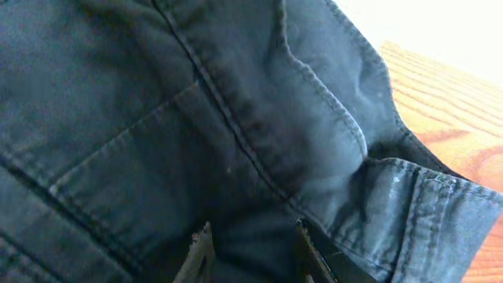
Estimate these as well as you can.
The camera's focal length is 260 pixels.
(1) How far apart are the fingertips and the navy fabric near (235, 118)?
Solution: 2.6 in
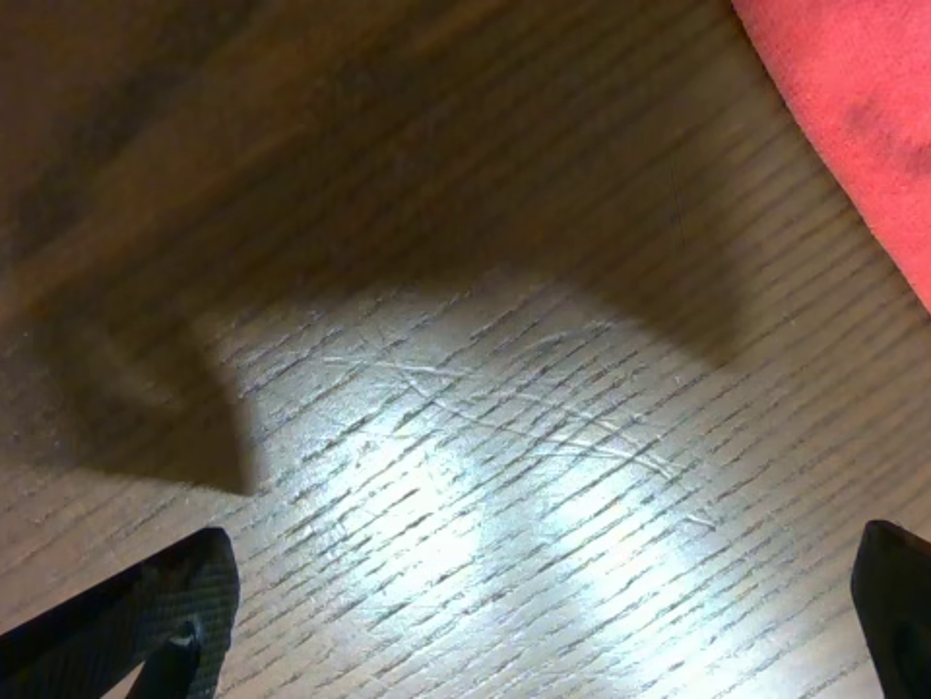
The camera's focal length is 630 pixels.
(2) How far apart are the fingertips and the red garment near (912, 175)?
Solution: 3.5 in
